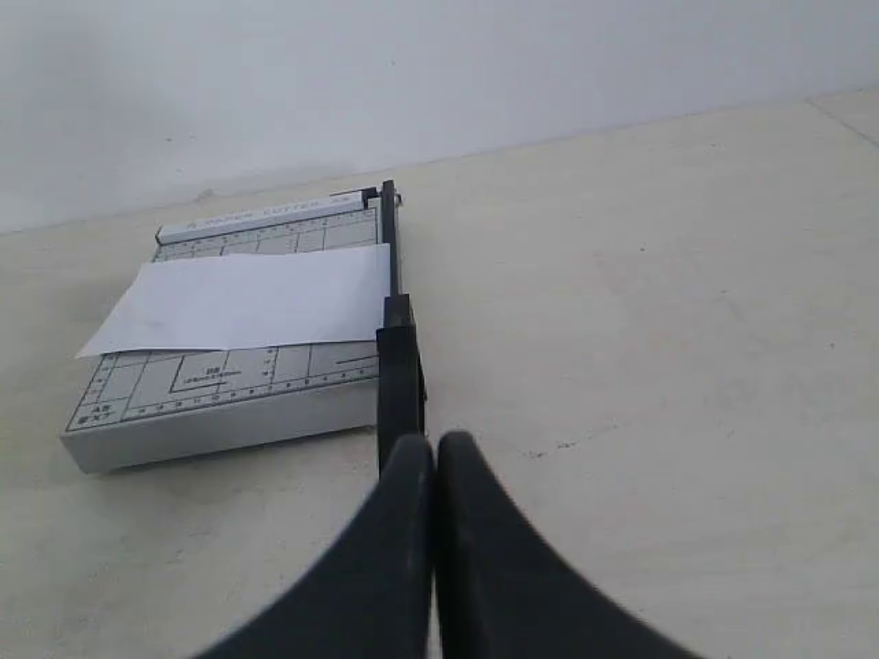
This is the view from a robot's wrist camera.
distance from fingertips to the paper at pixel (236, 301)	346 millimeters
